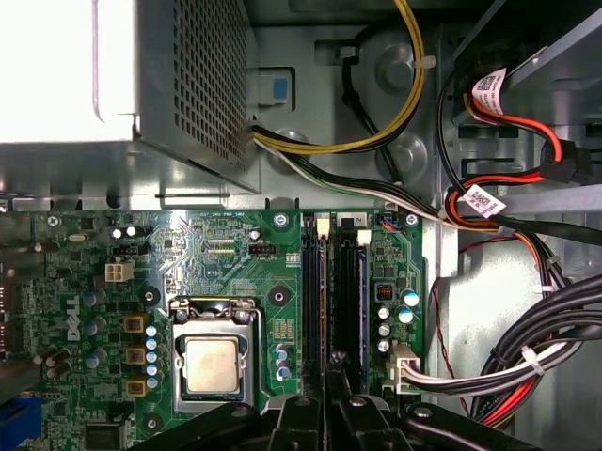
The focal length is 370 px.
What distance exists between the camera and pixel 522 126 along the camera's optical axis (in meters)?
0.14

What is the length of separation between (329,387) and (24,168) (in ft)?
0.37

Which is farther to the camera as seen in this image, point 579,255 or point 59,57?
point 579,255

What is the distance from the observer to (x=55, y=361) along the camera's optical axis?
0.21m

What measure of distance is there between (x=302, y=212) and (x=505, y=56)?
0.386ft

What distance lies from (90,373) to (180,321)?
64 millimetres

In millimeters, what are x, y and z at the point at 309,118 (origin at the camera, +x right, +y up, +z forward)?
(6, 66, 219)

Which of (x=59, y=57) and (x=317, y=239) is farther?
(x=317, y=239)

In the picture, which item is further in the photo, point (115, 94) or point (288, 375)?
point (288, 375)

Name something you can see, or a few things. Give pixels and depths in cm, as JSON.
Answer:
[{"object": "slot rows", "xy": [350, 283], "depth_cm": 20.0}]

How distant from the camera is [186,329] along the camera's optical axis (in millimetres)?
208

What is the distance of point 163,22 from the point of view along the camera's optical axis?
0.266 ft

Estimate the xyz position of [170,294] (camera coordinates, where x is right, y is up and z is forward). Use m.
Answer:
(-0.074, -0.037, 0.213)

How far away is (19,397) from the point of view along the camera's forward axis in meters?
0.21

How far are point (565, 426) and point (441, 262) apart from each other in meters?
0.13

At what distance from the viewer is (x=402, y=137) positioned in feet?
0.71

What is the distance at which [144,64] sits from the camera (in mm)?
72

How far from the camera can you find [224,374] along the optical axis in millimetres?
208
